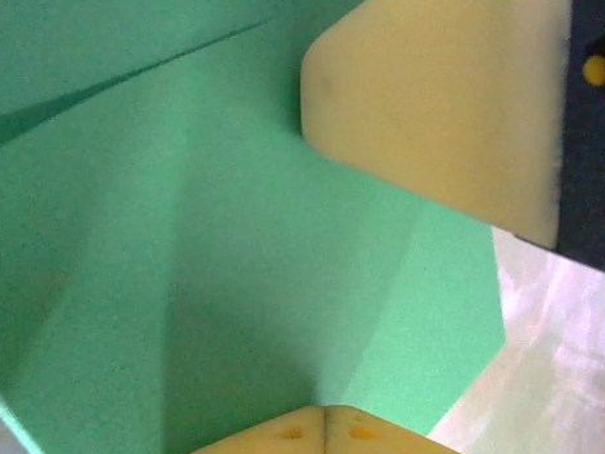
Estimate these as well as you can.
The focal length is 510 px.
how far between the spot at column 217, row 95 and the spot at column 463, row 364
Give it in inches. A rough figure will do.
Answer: They're about 3 inches apart.
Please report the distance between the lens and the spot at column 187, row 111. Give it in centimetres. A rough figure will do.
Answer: Approximately 7 centimetres.
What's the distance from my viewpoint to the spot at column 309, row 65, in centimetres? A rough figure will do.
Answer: 7 centimetres, roughly.
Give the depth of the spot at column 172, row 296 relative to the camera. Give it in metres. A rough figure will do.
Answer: I'd estimate 0.07 metres.
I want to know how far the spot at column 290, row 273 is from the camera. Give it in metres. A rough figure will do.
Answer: I'd say 0.08 metres.
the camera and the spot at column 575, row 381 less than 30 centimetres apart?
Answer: yes
